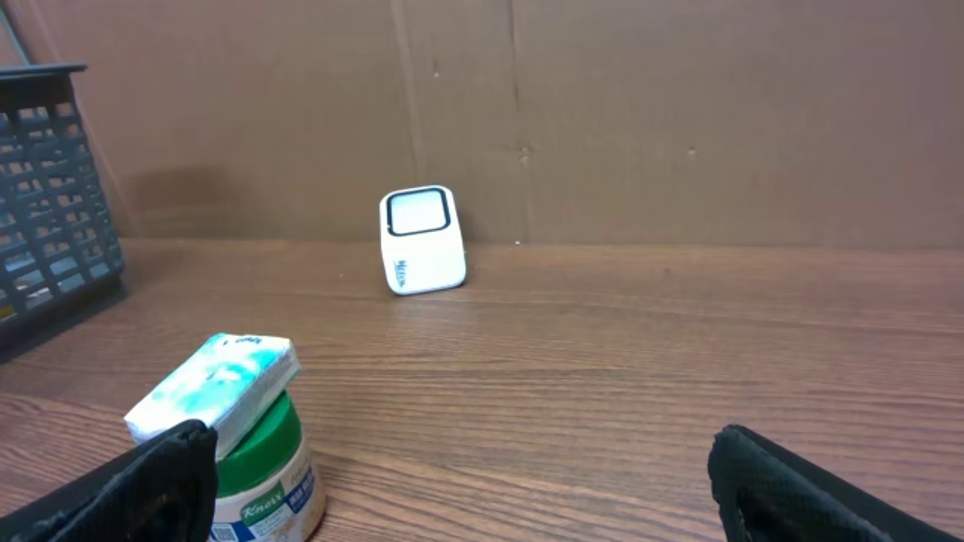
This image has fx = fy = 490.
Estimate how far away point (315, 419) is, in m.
0.381
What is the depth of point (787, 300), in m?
0.453
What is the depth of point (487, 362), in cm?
42.2
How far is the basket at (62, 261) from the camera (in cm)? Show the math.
Physical span ≈ 26.7 cm
Opposite edges: (61, 65), (61, 307)
Span in pixels = 307 − 65 = 242 px
Distance from the camera = focal length × physical span / span in pixels = 490 × 26.7 / 242 = 54.1 cm
